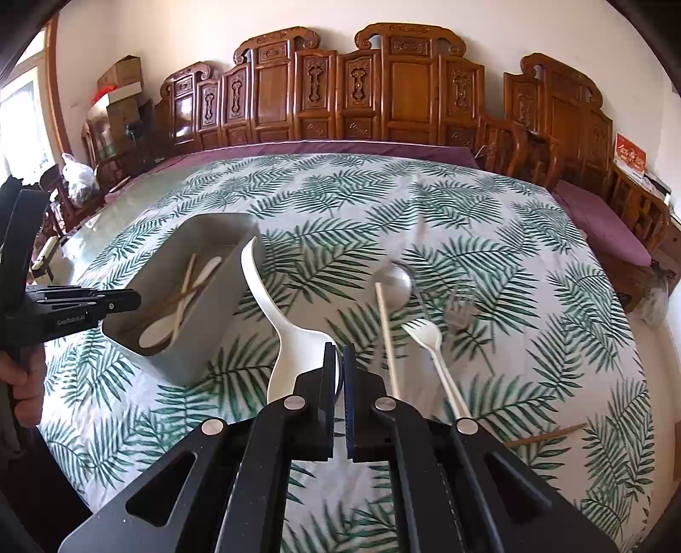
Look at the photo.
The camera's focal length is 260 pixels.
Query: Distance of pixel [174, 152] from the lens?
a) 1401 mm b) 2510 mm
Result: a)
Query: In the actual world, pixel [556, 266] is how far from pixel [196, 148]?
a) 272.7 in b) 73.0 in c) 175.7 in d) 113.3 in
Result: b)
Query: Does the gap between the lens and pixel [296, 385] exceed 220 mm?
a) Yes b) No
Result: b)
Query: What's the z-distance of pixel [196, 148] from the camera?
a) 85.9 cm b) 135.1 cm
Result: b)
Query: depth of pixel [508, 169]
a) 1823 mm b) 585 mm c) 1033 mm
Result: b)
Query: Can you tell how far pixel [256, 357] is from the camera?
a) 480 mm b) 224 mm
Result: b)
